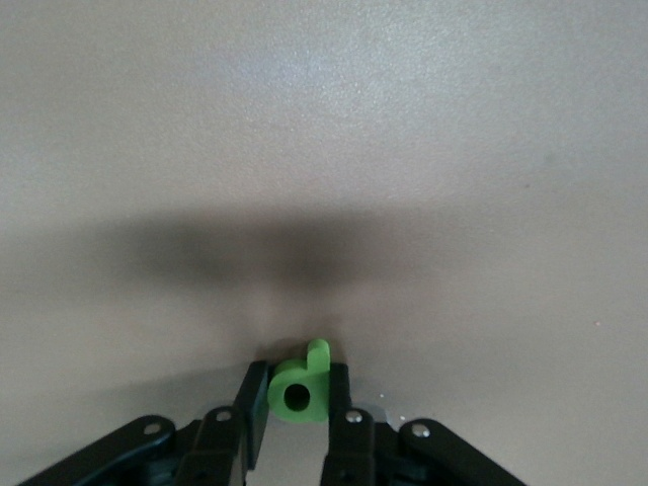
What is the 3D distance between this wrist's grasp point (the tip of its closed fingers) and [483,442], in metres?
0.081

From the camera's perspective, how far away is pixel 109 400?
162 millimetres

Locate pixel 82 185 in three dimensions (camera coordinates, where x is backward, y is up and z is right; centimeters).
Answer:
(-14.4, 2.2, -9.0)

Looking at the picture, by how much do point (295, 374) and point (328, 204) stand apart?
65 millimetres

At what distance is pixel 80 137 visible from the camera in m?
0.140

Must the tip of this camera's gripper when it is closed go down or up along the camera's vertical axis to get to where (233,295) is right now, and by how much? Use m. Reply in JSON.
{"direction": "up", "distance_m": 0.040}

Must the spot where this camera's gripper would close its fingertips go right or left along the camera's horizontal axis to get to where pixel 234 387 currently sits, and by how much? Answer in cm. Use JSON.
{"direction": "left", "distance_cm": 2.7}

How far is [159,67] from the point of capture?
0.442 ft

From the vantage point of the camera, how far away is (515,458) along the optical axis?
166mm

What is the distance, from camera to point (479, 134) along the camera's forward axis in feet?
0.454

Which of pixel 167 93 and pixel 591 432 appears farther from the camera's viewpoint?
pixel 591 432

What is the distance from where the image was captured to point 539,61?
0.133 metres

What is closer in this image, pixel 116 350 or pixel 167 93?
pixel 167 93

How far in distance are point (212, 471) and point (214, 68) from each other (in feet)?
0.401

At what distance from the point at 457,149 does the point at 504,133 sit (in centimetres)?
1.7

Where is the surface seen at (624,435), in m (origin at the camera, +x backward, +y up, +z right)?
(-0.163, -0.080, 0.125)

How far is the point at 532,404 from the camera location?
0.527 feet

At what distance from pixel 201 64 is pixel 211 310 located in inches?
3.55

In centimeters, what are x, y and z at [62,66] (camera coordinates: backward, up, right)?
(-13.5, 6.2, -9.2)

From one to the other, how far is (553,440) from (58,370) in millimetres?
209

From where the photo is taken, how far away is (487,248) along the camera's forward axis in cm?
14.7

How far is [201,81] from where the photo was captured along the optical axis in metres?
0.136

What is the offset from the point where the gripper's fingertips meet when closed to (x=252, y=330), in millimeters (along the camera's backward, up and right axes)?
(9, 26, -18)

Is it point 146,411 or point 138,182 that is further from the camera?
point 146,411

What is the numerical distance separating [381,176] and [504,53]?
0.059 meters
